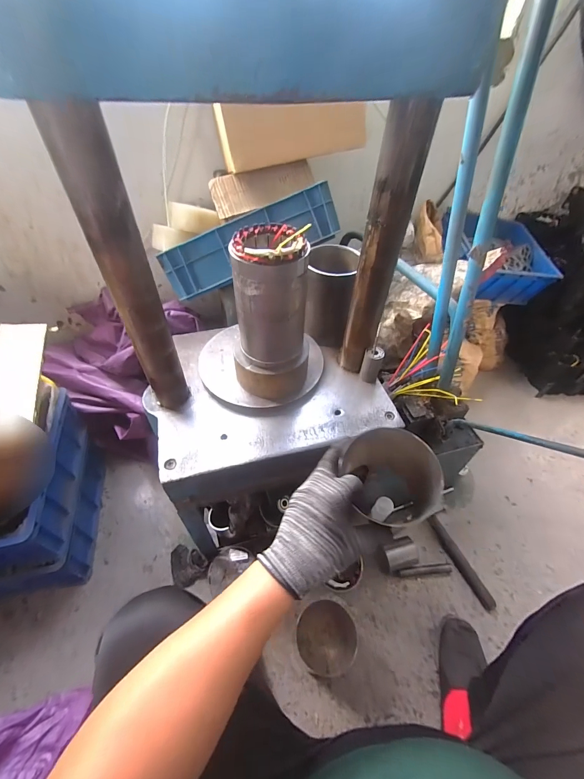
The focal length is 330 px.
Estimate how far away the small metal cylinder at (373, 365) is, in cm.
68.6
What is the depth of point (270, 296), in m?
0.498
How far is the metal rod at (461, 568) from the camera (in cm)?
86.8
